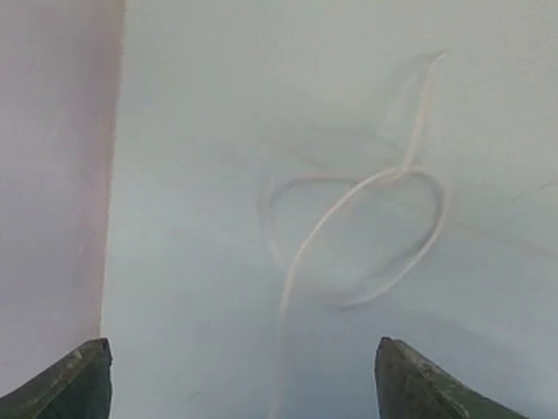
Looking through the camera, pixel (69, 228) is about 13.8 in away.
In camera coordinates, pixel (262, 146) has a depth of 10.7 in.
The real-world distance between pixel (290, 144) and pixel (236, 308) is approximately 3.4 in.
